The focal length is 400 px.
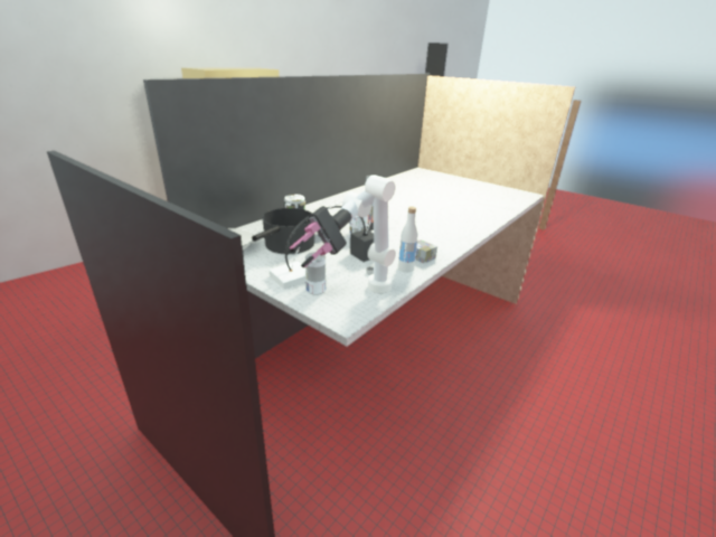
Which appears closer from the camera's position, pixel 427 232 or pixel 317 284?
pixel 317 284

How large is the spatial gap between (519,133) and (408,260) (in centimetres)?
133.4

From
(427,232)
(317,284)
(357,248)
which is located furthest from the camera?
(427,232)

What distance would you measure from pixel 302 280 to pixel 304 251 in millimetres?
235

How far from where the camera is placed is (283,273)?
131.1 centimetres

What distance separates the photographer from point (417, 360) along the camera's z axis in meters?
2.09

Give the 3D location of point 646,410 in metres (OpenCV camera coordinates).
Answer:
(1.338, 0.657, 1.851)

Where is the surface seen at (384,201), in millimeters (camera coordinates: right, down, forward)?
(74, -188, 1126)

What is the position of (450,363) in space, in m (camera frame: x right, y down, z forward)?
(0.483, 0.495, 2.086)

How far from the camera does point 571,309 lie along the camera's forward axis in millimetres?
2579

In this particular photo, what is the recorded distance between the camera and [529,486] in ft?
4.92

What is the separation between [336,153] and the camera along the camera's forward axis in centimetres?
202.9

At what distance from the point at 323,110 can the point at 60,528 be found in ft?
6.16

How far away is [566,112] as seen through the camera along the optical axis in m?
2.05

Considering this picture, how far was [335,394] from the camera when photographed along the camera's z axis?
1.87 meters

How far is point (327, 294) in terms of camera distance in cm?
125.9

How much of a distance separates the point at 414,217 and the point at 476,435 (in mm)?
1002

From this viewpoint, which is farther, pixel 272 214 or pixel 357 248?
pixel 272 214

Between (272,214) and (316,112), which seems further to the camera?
(316,112)

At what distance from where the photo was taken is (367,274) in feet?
4.53

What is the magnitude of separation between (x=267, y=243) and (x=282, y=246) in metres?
0.07

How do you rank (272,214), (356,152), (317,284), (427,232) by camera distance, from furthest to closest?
1. (356,152)
2. (427,232)
3. (272,214)
4. (317,284)

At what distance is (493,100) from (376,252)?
1543mm
